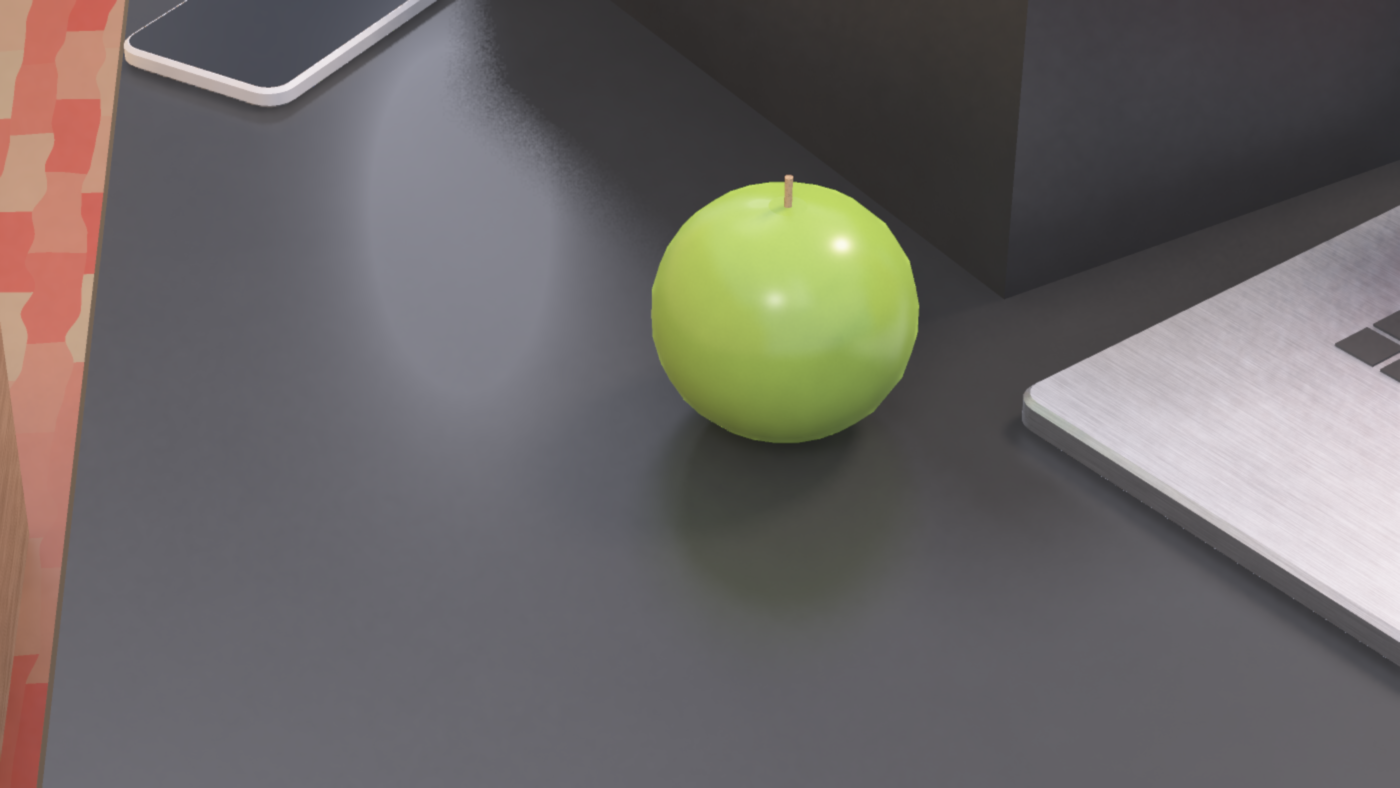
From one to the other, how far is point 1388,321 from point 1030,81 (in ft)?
0.469

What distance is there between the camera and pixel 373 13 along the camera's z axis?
3.938ft

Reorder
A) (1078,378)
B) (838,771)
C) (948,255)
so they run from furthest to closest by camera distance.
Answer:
(948,255)
(1078,378)
(838,771)

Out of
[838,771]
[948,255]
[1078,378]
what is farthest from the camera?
[948,255]

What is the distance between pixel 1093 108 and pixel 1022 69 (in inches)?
1.55

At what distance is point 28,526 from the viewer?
2041 millimetres

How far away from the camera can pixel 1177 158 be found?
106.5 cm

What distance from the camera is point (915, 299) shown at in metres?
0.962

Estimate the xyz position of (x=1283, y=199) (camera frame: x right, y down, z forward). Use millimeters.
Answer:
(209, -70, 1107)

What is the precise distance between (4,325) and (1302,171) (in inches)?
52.87

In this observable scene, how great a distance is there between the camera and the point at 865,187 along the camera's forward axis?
1.107 meters

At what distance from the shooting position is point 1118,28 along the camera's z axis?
101.7cm

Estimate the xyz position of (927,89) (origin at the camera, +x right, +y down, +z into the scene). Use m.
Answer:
(0.077, -0.104, 1.053)

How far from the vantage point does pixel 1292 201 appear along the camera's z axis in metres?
1.107

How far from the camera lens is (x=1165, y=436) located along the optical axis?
96.5 cm

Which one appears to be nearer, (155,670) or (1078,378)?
(155,670)

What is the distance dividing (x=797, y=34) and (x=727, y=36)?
5.0cm

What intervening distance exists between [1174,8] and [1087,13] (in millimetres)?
38

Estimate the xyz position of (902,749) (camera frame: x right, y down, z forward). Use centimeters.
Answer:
(5.6, 9.9, 85.9)

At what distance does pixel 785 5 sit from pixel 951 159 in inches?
4.05

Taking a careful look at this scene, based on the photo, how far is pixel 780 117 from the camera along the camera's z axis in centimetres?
114.3

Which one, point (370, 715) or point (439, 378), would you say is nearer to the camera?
point (370, 715)

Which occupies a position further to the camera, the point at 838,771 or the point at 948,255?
the point at 948,255
